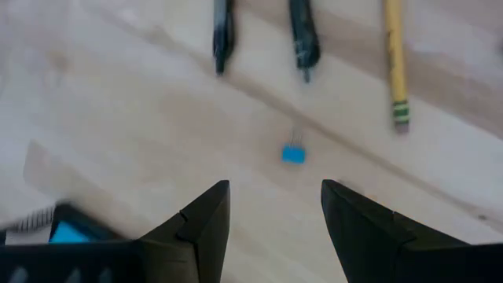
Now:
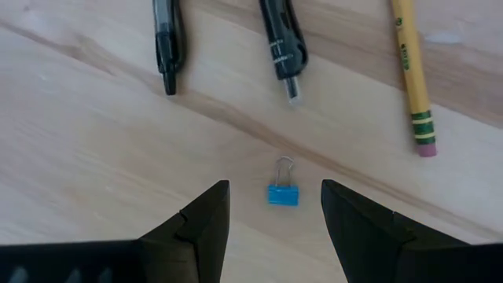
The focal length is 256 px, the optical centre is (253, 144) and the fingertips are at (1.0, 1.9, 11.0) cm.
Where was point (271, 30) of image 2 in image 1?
[296, 33]
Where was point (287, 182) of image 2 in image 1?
[297, 144]
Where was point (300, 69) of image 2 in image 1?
[314, 63]
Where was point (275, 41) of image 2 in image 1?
[298, 41]
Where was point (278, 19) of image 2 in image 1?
[302, 26]
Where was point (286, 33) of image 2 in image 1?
[306, 36]
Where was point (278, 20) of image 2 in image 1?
[301, 26]
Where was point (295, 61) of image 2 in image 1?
[310, 57]
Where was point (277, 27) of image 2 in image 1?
[300, 31]
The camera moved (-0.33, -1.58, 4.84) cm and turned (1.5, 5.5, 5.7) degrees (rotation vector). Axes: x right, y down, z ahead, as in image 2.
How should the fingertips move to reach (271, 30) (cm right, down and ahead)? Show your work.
Match in image 1: (296, 33)
Lens distortion: small
With the camera's turn undone = (296, 33) rotated by (-1.5, -5.5, -5.7) degrees = (260, 39)
Parallax in x = 260 - 271 = -11 px
Pixels from centre = 260 - 253 = 7 px
Depth = (focal length · move right - pixels from centre · move ahead) / parallax = (256 · (-0.33) - 7 · 4.84) / (-11) = (-84.48 - 33.88) / (-11) = -118.36 / (-11) = 10.8 cm
Right of the camera = (x - centre x) · depth / focal length = (271 - 253) · 10.8 / 256 = 0.8 cm
Down from the camera = (y - centre y) · depth / focal length = (30 - 144) · 10.8 / 256 = -4.8 cm
Offset = (right, down, depth) - fingertips = (0.8, -4.8, 10.8) - (1.0, 1.9, 11.0) = (-0.2, -6.7, -0.2) cm
Between the fingers? no
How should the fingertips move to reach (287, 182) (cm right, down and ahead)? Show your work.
Match in image 1: (297, 144)
Lens distortion: small
With the camera's turn undone = (297, 144) rotated by (-1.5, -5.5, -5.7) degrees = (272, 148)
Parallax in y = 148 - 182 = -34 px
Pixels from centre = 148 - 144 = 4 px
Depth = (focal length · move down - pixels from centre · move ahead) / parallax = (256 · (-1.58) - 4 · 4.84) / (-34) = (-404.48 - 19.36) / (-34) = -423.84 / (-34) = 12.5 cm
Right of the camera = (x - centre x) · depth / focal length = (287 - 253) · 12.5 / 256 = 1.7 cm
Down from the camera = (y - centre y) · depth / focal length = (182 - 144) · 12.5 / 256 = 1.9 cm
Offset = (right, down, depth) - fingertips = (1.7, 1.9, 12.5) - (1.0, 1.9, 11.0) = (0.7, 0.0, 1.5) cm
Between the fingers? maybe
